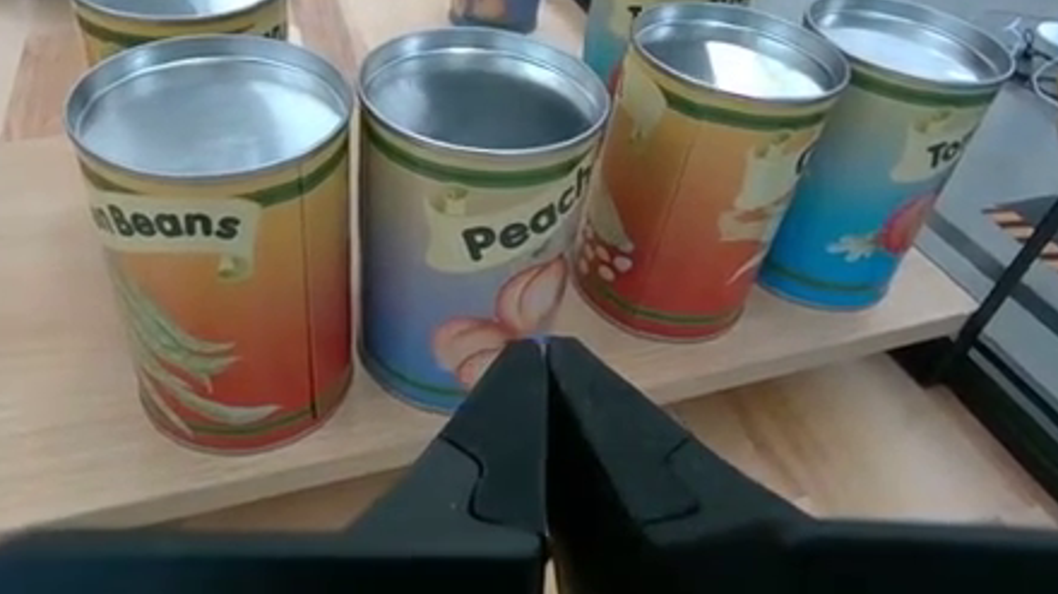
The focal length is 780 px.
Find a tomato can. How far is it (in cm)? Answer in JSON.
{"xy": [734, 78], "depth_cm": 23.5}
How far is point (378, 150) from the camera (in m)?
0.197
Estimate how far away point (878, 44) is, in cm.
26.7
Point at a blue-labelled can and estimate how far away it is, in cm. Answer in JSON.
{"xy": [934, 68], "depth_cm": 25.7}
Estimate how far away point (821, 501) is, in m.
0.283
